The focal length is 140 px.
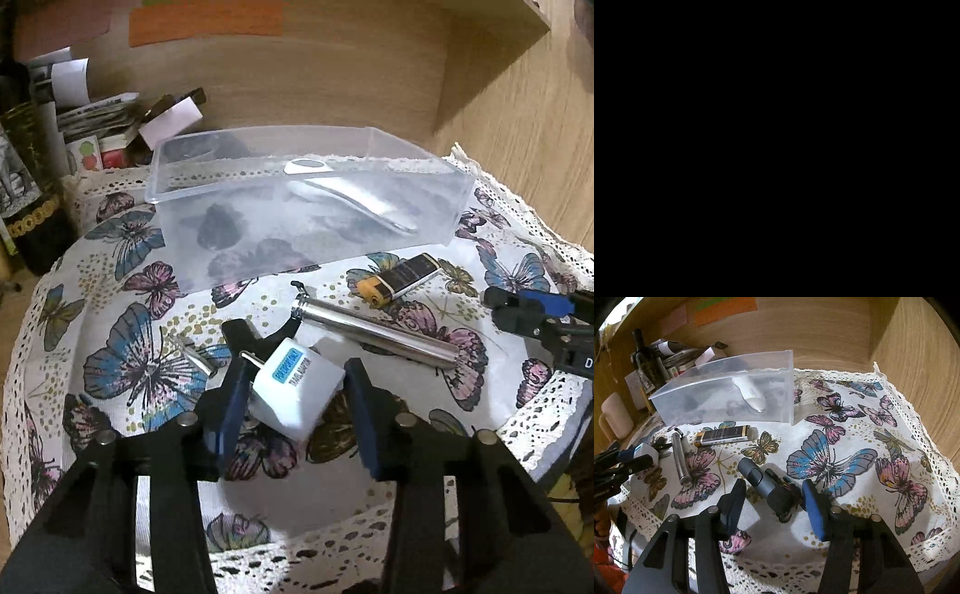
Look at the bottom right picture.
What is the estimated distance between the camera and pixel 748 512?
0.112 meters

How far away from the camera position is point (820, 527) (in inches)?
2.54

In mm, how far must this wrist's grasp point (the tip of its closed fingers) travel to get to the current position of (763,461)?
33

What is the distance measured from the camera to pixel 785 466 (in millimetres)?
142

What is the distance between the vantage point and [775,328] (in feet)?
0.919

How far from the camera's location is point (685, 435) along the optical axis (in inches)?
7.76

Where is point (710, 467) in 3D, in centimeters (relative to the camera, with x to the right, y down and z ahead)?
(-7.2, 2.2, 15.0)

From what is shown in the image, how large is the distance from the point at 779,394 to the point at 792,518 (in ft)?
0.432

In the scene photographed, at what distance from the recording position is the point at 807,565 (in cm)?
7.5

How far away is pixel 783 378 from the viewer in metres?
0.141

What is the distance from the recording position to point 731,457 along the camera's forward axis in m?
0.157

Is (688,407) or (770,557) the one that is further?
(688,407)

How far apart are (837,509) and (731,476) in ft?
0.344

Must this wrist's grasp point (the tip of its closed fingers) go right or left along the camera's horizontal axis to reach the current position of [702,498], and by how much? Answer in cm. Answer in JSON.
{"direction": "left", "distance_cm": 7.1}

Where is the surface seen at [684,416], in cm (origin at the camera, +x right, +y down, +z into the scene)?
(-15.1, -5.6, 20.2)

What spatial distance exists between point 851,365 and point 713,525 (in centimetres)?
45.9

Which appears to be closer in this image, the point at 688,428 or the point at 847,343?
the point at 688,428

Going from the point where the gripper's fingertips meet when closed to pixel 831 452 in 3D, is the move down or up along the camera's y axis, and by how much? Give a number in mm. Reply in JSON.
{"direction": "up", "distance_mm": 33}

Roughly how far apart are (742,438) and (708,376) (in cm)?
26.4

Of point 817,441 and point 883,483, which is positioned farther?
point 817,441

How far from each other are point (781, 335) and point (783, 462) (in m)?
0.357

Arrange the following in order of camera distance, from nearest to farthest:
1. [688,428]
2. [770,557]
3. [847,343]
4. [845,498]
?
[770,557], [845,498], [688,428], [847,343]

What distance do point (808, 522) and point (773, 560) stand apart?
1.65 inches

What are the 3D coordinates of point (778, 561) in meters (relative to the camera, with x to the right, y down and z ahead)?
(0.004, 0.084, 0.080)

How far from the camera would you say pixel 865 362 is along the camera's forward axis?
0.288 m

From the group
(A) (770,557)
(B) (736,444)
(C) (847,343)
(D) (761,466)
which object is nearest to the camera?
(A) (770,557)

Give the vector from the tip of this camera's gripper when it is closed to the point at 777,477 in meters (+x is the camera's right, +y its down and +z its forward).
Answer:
(0.003, -0.009, 0.004)
